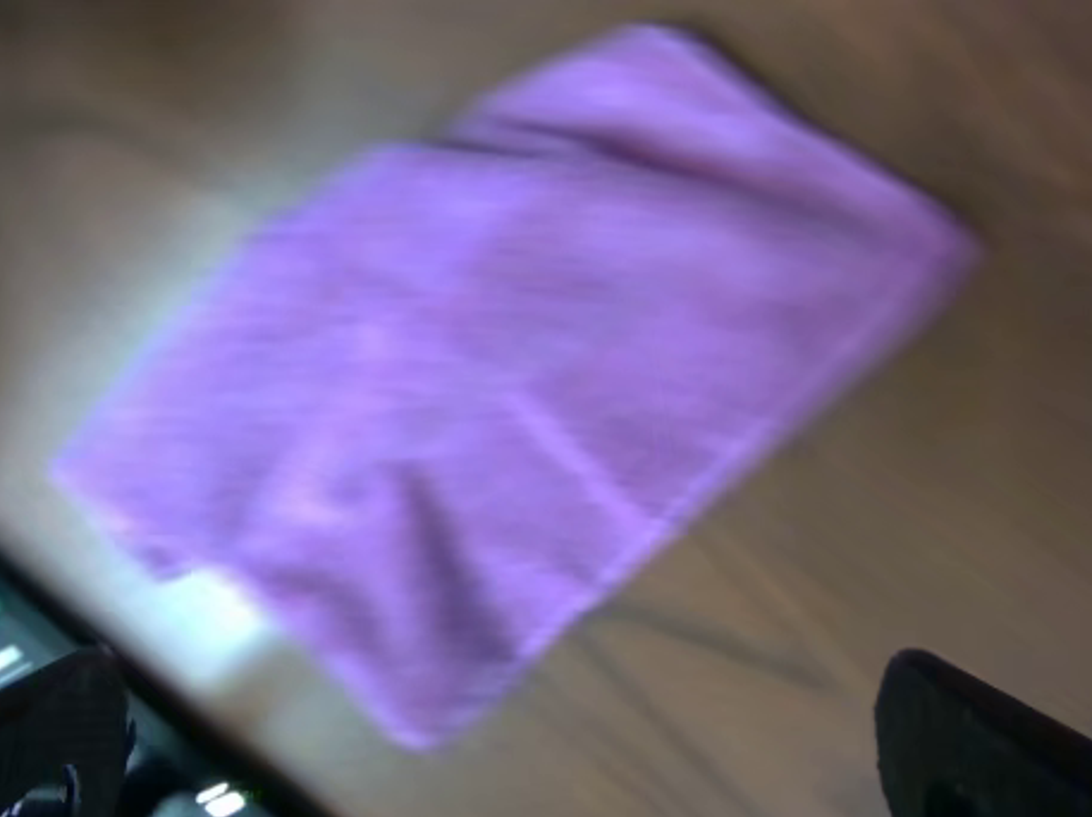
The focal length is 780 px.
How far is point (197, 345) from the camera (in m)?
0.32
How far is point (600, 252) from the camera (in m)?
0.28
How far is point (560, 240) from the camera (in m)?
0.28
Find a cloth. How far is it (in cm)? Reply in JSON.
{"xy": [505, 349], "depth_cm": 30.0}
